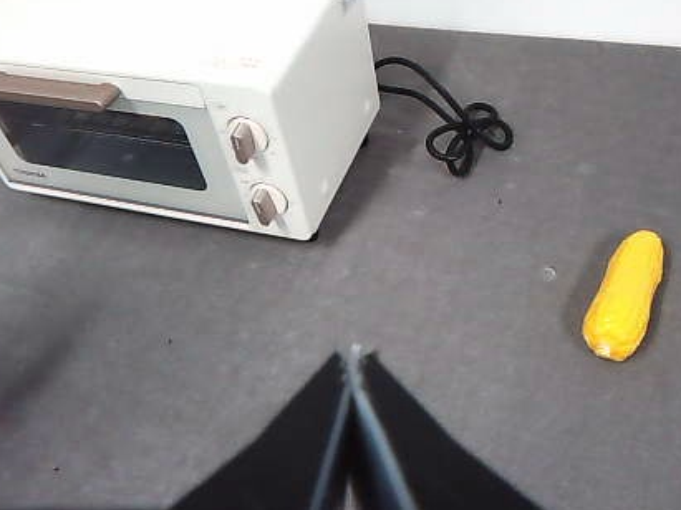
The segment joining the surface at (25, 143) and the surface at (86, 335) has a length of 20.9 centimetres.
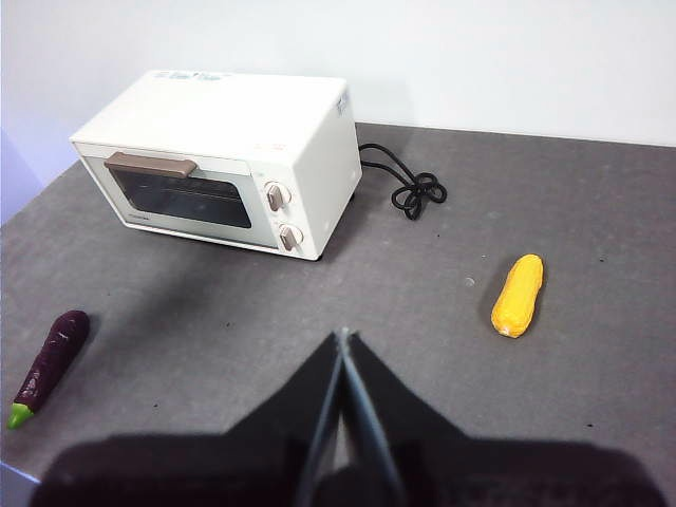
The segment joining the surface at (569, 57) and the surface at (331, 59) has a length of 41.4 centimetres.
